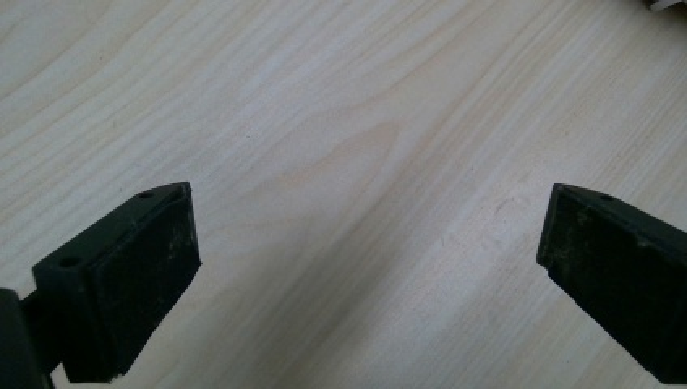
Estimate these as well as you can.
camera distance difference point (203, 20) vs point (167, 316) - 2.2 centimetres
measured distance point (96, 54) to point (13, 156) - 5.2 centimetres
Euclidean distance point (328, 245) to point (167, 316) - 6.7 centimetres
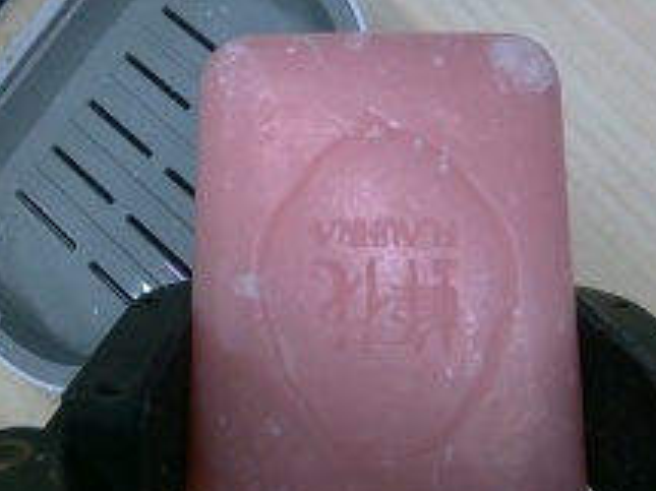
camera distance difference point (160, 248) vs point (639, 446) - 10.4 centimetres
measured distance point (639, 446) to point (114, 480) - 5.9 centimetres
Euclidean distance point (355, 333) to point (276, 53) - 3.9 centimetres
